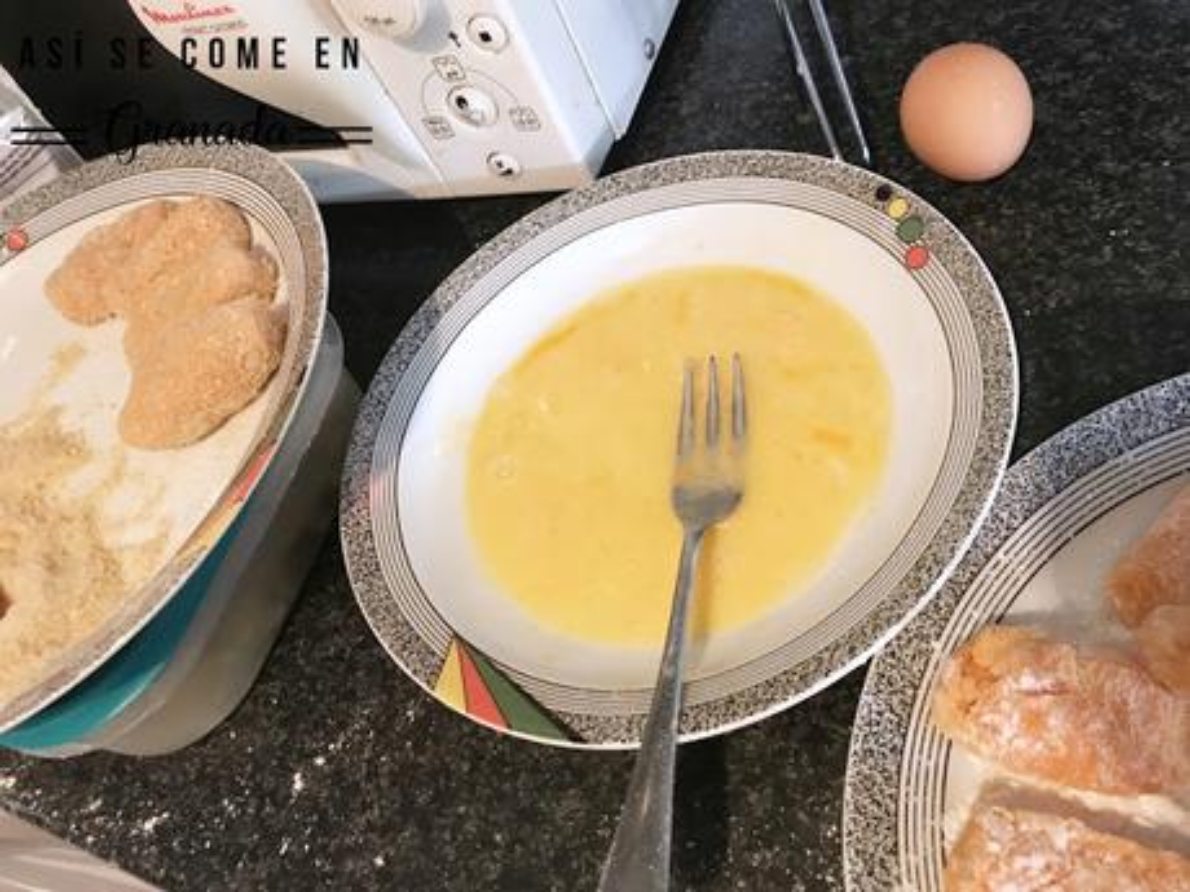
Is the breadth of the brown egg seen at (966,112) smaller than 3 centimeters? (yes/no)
no

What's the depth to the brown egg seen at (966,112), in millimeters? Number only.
619

